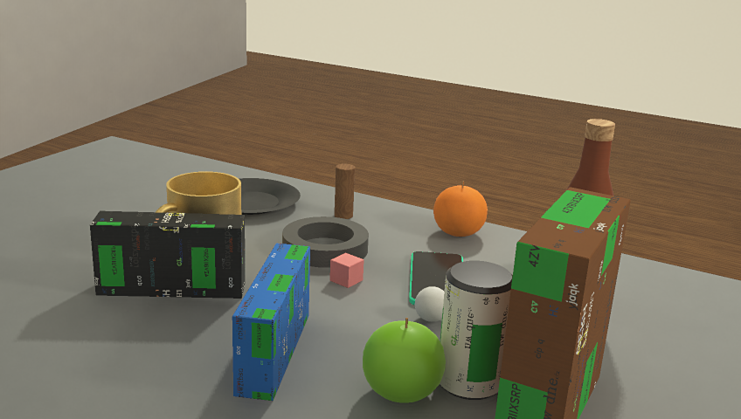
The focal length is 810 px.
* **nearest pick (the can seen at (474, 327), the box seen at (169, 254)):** The can
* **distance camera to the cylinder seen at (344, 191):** 118.4 centimeters
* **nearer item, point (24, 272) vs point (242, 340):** Point (242, 340)
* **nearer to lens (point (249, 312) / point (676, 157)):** Point (249, 312)
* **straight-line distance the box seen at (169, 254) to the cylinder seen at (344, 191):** 32.8 centimeters
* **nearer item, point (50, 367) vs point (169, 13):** Point (50, 367)
